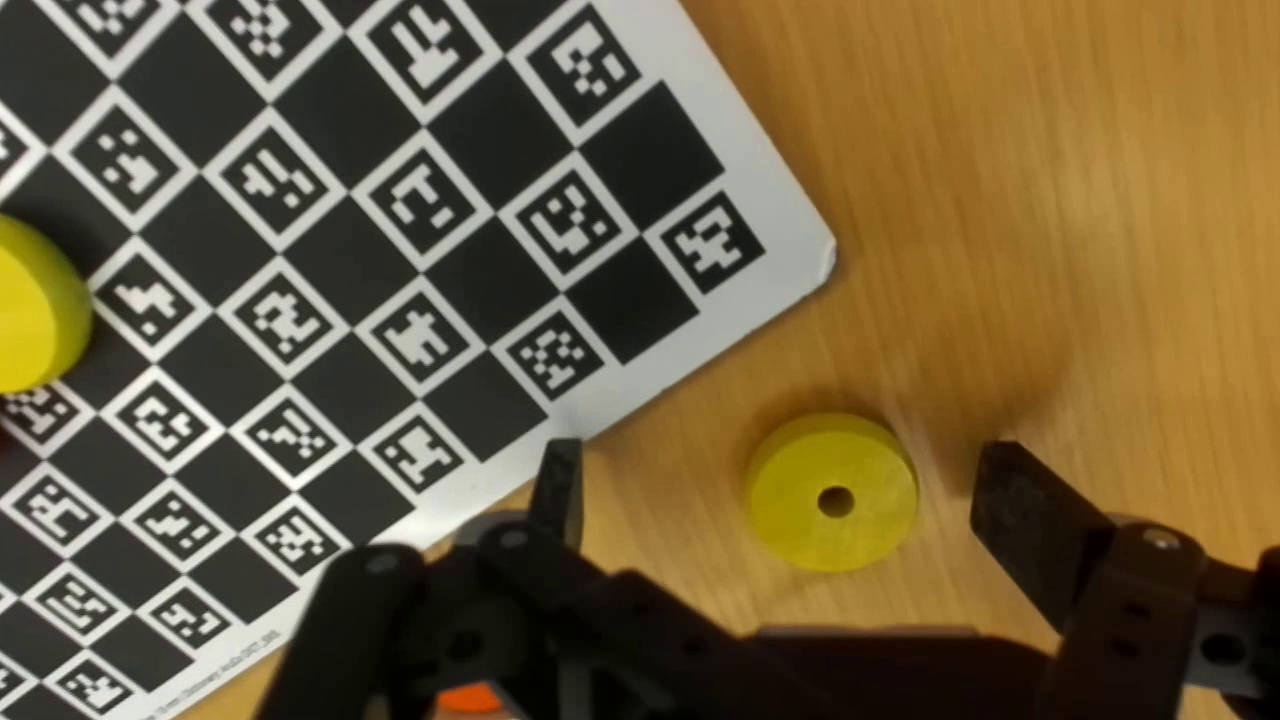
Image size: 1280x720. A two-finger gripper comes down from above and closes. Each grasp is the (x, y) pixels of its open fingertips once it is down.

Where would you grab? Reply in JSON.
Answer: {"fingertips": [[702, 530], [964, 445]]}

